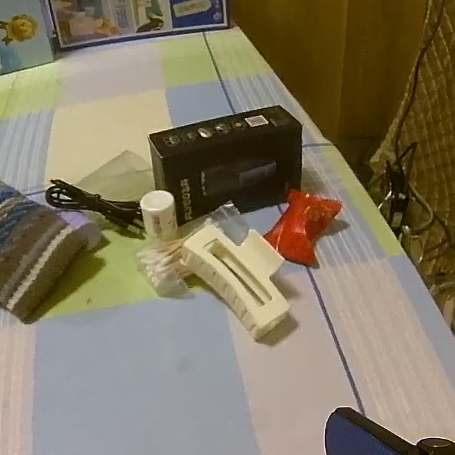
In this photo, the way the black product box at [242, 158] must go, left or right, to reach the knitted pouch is left.
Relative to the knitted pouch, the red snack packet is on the right in the image.
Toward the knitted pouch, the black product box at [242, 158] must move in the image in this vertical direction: down.
